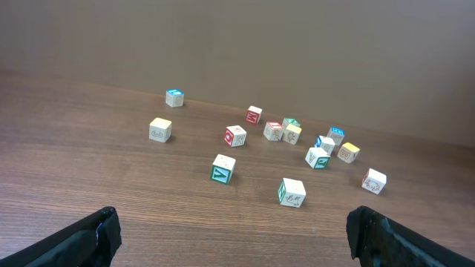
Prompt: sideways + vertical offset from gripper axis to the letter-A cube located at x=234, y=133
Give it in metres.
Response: left: 0.006 m, down: 0.126 m

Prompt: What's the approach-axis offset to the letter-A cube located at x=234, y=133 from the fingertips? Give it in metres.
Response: 0.335 m

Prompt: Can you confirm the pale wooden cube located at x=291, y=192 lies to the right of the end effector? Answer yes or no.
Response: yes

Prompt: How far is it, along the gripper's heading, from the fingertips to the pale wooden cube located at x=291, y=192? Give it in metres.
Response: 0.201 m

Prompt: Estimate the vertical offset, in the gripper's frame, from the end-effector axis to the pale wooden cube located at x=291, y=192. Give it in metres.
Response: down: 0.153 m

